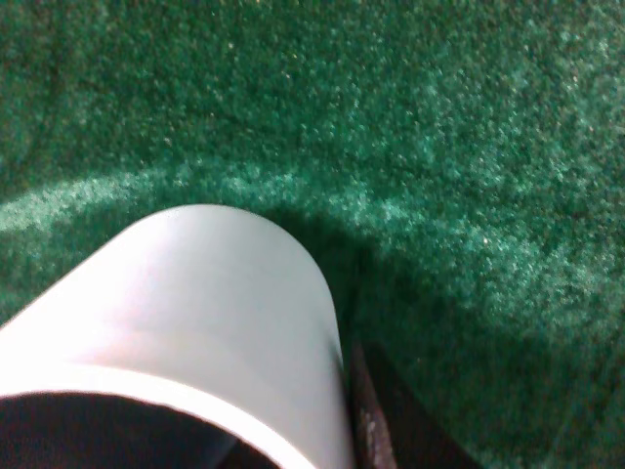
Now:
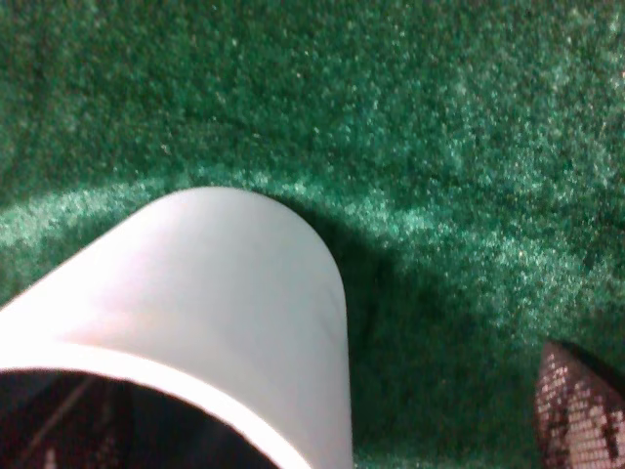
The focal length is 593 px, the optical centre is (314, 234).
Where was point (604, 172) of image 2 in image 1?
[559, 166]
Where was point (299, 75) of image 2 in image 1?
[288, 76]
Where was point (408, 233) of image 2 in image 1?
[386, 221]
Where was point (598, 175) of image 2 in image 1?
[554, 169]
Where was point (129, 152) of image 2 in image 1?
[135, 144]
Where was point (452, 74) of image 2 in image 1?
[424, 77]
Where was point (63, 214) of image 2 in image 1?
[74, 201]
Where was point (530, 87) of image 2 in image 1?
[493, 89]
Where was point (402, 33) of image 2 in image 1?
[380, 40]
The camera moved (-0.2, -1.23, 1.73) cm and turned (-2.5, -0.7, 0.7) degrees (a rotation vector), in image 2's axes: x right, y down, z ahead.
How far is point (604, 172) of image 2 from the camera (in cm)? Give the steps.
Same point in image 1: (559, 166)
Lens distortion: small
Corrected for the turn = (559, 166) rotated by (2.5, 0.7, -0.7) degrees = (568, 136)
Disparity in x = 568 - 604 = -36 px
Pixels from centre = 568 - 314 = 254 px
Depth = (focal length × move right - pixels from centre × move ahead) / disparity = (593 × (-0.2) - 254 × 1.73) / (-36) = (-118.6 - 439.42) / (-36) = -558.02 / (-36) = 15.5 cm
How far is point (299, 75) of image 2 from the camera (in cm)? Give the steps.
Same point in image 1: (288, 76)
Lens distortion: small
Corrected for the turn = (288, 76) rotated by (2.5, 0.7, -0.7) degrees = (293, 48)
Disparity in y = 48 - 75 = -27 px
Pixels from centre = 48 - 234 = -186 px
Depth = (focal length × move down - pixels from centre × move ahead) / disparity = (593 × (-1.23) - (-186) × 1.73) / (-27) = (-729.39 - (-321.78)) / (-27) = -407.61 / (-27) = 15.1 cm
